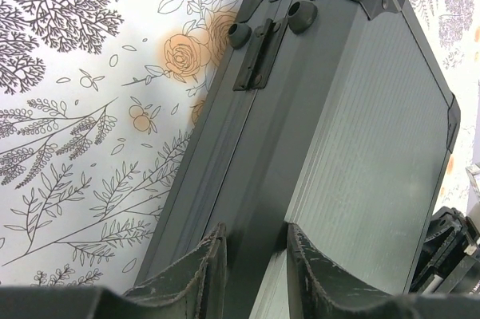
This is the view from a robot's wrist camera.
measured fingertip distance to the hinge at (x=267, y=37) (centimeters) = 10.9
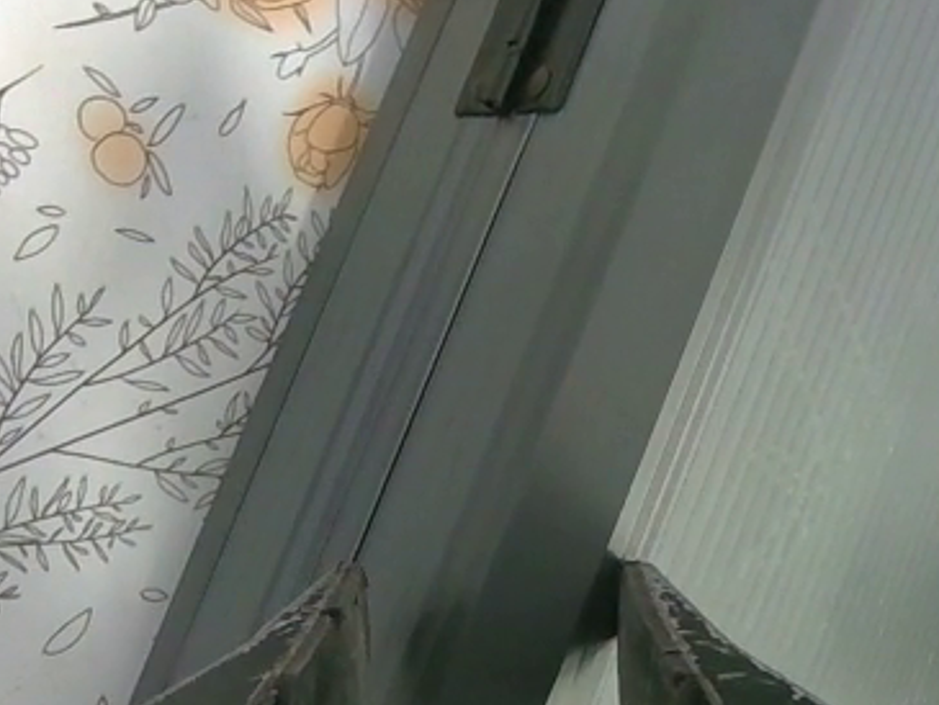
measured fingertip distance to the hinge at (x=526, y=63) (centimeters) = 9.1
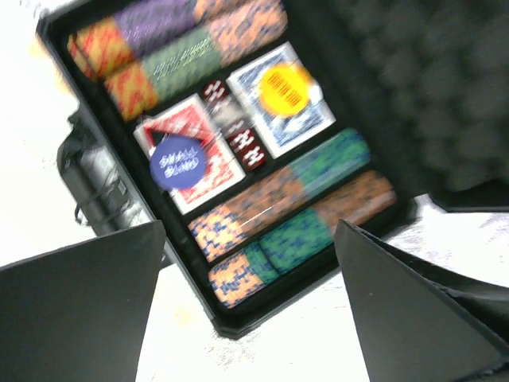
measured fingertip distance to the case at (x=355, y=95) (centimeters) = 18.7
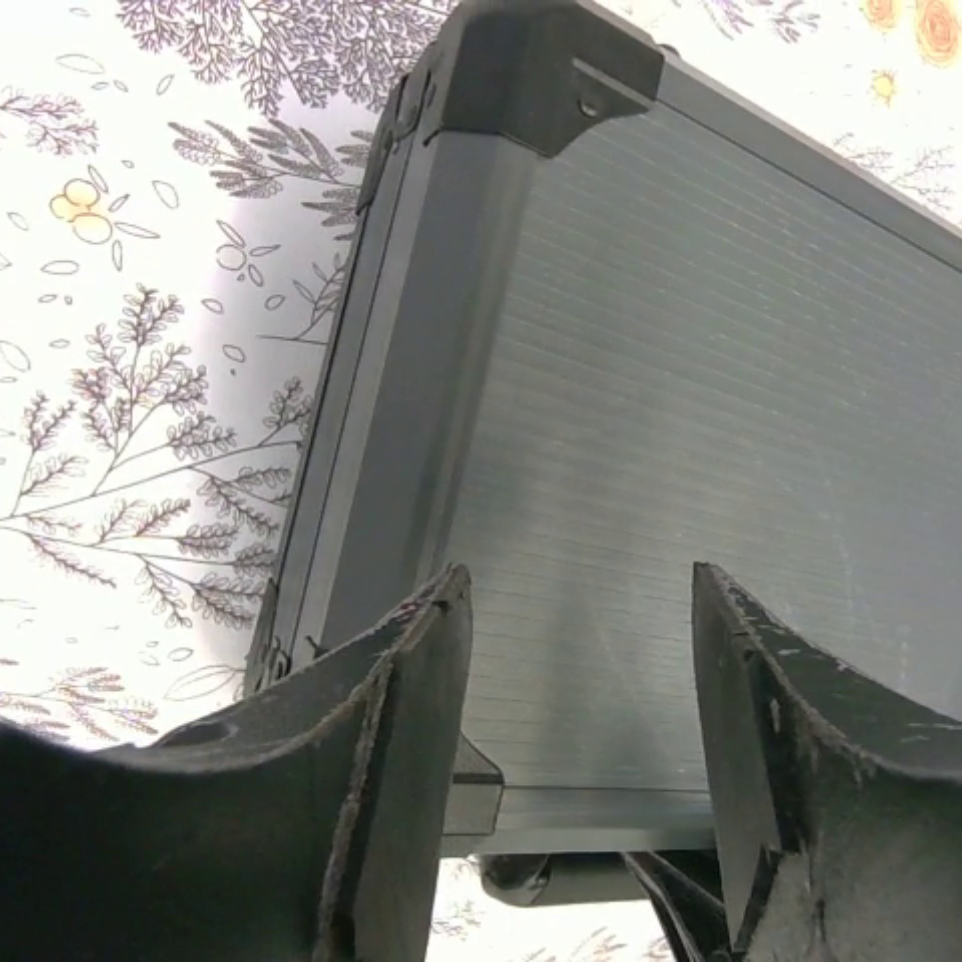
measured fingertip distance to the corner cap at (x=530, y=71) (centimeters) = 11.7
